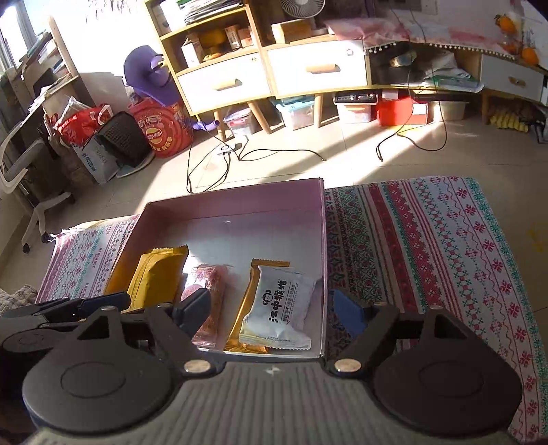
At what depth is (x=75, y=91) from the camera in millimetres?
1063

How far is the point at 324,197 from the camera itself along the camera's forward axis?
260 millimetres

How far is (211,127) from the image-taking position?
1.074m

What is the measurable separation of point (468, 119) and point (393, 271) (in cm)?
121.6

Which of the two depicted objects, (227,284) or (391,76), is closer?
(227,284)

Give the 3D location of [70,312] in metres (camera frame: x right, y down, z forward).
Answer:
(-0.177, 0.070, 0.164)

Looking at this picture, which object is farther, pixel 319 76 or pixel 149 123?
pixel 149 123

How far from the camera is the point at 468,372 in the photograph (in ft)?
0.138

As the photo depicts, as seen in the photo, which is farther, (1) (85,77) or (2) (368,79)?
(1) (85,77)

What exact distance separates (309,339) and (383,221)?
0.163m

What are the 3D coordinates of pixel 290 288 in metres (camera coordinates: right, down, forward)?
(0.017, 0.050, 0.227)

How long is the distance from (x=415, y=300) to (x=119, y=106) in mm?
1684

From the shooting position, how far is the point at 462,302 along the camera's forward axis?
192 mm

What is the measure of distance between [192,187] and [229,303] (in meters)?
0.822

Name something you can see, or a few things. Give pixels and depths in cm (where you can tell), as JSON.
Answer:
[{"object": "white-grey packet", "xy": [277, 308], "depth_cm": 21.3}, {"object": "pink box", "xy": [322, 223]}, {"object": "large yellow packet", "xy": [151, 277], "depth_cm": 24.8}, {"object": "pink snack bar", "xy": [214, 315]}, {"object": "brown-gold packet", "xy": [250, 291]}]

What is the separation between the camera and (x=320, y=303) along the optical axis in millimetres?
228

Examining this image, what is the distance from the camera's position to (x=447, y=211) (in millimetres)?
263

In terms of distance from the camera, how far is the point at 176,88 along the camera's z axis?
999 mm
